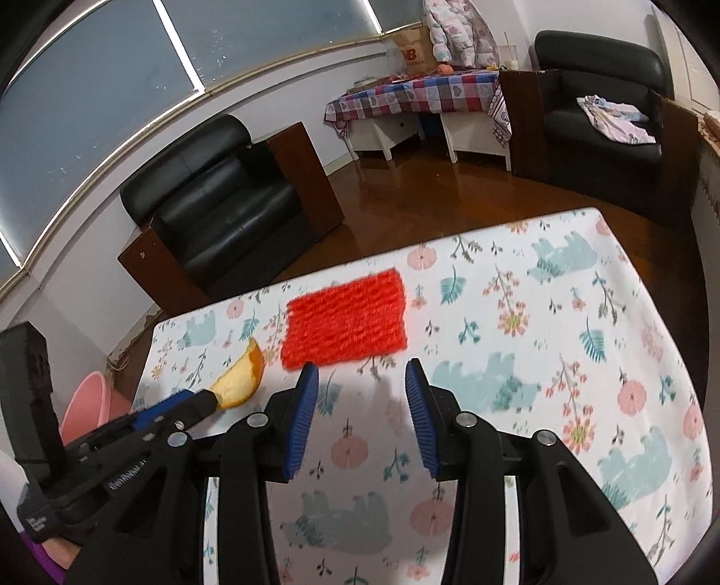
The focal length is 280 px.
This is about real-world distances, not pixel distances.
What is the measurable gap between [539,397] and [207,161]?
1.632 meters

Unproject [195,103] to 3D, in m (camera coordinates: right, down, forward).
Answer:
(-0.972, -1.137, 1.114)

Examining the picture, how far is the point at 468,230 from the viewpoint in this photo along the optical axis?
1018 mm

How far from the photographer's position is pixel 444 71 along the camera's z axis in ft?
3.457

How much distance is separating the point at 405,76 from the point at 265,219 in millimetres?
1370

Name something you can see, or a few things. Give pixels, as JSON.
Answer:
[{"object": "pink bin", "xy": [88, 405]}, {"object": "red foam net", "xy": [347, 326]}]

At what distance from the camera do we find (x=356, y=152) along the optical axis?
2.029 m

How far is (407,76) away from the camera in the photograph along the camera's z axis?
4.438 ft

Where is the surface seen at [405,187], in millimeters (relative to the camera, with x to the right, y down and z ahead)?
(243, -598, 1421)

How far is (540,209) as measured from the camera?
94.4cm

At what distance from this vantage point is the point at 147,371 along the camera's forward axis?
257mm

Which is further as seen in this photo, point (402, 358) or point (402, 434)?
point (402, 358)

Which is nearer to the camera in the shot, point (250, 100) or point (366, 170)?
point (250, 100)

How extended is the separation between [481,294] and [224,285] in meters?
1.081

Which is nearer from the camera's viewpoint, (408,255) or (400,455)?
(400,455)

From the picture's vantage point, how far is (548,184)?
40.11 inches

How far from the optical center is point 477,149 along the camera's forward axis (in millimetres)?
1276

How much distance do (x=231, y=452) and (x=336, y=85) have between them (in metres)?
2.294
